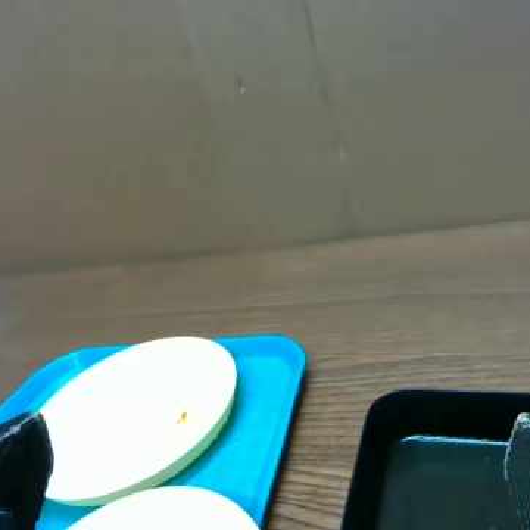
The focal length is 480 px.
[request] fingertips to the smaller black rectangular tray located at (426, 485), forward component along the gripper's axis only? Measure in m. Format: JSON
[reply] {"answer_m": 0.129}
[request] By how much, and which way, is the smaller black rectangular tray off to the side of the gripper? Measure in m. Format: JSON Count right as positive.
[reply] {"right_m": 0.087}
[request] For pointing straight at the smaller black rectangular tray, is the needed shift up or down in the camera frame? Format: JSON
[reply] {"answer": "down"}
